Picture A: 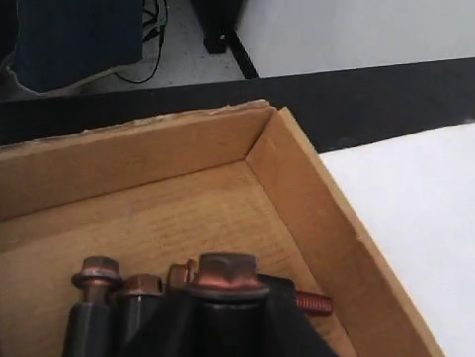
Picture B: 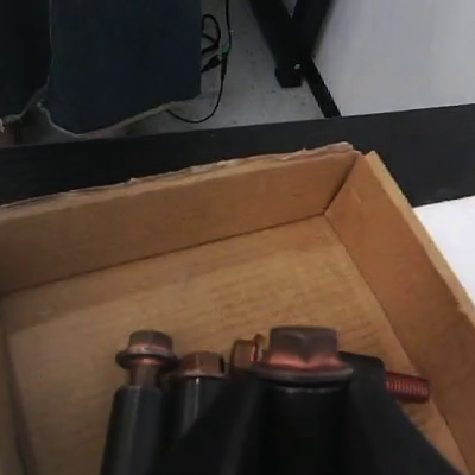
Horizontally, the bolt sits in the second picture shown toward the left.
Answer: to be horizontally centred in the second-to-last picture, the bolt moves right.
